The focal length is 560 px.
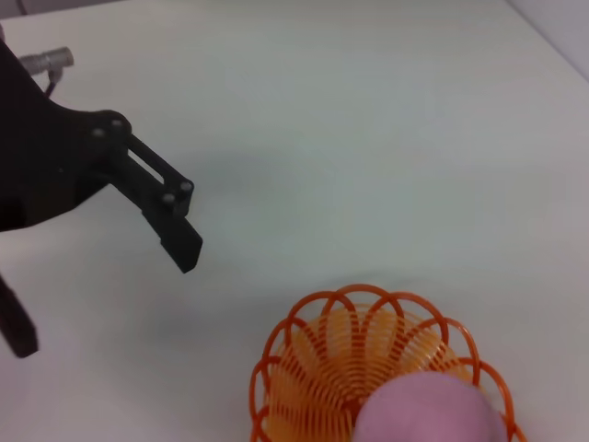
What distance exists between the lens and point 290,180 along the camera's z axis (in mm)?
427

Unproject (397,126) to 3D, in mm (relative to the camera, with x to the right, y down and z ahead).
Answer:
(80, -80, 464)

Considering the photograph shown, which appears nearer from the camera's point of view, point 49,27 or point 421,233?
point 421,233

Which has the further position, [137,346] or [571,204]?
[571,204]

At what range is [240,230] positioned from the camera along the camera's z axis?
39.5 cm

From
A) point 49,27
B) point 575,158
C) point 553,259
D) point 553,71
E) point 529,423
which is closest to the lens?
point 529,423

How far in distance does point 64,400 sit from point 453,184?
0.295 meters

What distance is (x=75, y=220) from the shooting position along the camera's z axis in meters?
0.407

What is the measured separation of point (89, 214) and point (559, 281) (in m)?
0.326

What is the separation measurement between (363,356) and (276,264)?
0.305 feet

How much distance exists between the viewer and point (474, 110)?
47.4 cm

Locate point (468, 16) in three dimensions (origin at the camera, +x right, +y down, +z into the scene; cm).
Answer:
(17.3, -21.2, 57.8)

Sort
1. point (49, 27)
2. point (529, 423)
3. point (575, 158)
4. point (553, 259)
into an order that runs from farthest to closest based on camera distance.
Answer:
point (49, 27), point (575, 158), point (553, 259), point (529, 423)

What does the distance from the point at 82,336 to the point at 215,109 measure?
232 millimetres

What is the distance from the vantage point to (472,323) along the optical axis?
1.109ft

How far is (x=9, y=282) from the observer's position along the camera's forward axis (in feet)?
1.221

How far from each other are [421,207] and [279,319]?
0.445 feet

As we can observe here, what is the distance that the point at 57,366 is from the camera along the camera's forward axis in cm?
32.9

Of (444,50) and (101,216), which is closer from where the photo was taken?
(101,216)

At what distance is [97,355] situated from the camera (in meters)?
0.333

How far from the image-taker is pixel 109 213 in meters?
0.411

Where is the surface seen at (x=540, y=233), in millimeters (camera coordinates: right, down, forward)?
(164, 8, 383)

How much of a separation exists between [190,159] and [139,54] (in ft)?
0.564
